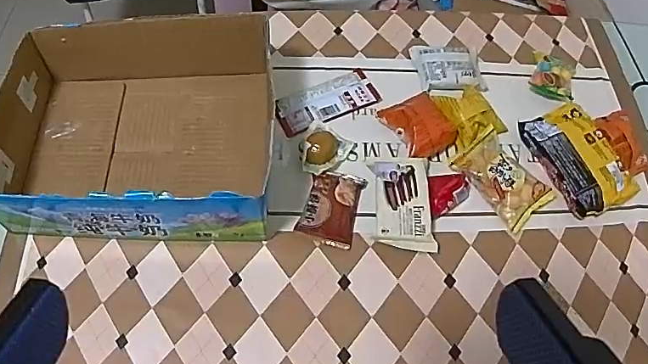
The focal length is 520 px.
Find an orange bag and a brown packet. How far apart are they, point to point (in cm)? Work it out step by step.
Orange bag: at (418, 122), depth ≈ 64.5 cm
Brown packet: at (330, 207), depth ≈ 59.4 cm
Offset in the image plane ≈ 15.2 cm
Depth offset = 64.5 - 59.4 = 5.1 cm
Total distance = sqrt(offset in the image plane^2 + depth offset^2) = sqrt(15.2^2 + 5.1^2) = 16.0 cm
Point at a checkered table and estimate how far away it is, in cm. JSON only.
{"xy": [320, 334], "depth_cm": 51.4}
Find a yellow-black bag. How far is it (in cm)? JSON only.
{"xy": [583, 160], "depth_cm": 56.6}
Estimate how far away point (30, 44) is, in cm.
63.5
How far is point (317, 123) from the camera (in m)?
0.668
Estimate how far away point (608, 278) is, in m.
0.524
